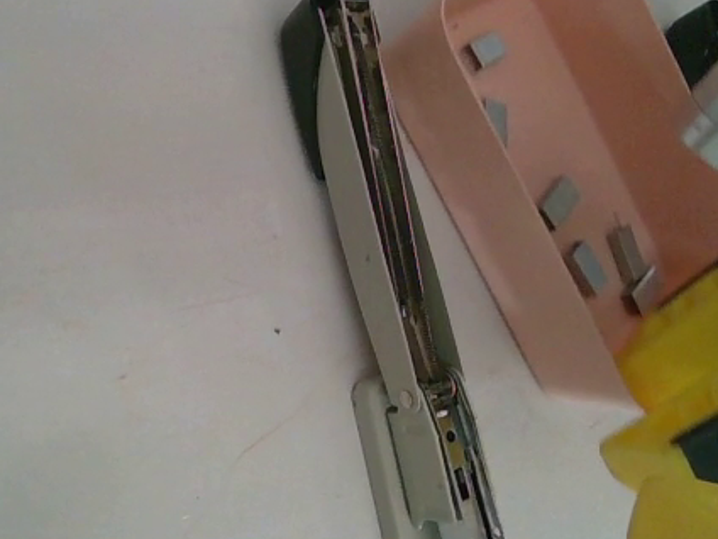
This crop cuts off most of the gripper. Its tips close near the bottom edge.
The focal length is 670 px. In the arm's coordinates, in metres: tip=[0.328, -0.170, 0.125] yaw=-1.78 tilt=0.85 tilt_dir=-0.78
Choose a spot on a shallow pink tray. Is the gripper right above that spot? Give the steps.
Shallow pink tray: pixel (586, 80)
Where the gripper would land: (96, 471)
Gap right in the image ≈ 0.221 m
Gap up in the image ≈ 0.170 m
Image right, in the arm's axes = (cos(yaw), sin(yaw)) = (cos(-1.78), sin(-1.78)) = (-0.208, -0.978)
Image up, in the arm's axes = (-sin(yaw), cos(yaw)) = (0.978, -0.208)
Move = gap right × image right + gap up × image up = 0.221 × (-0.208, -0.978) + 0.170 × (0.978, -0.208) = (0.120, -0.251) m
Goal = tip + move = (0.328, -0.170) + (0.120, -0.251) = (0.448, -0.421) m
Distance to move = √(0.120² + (-0.251)²) = 0.278 m
Lined up (within 0.02 m)? 0.278 ≥ 0.02, so no
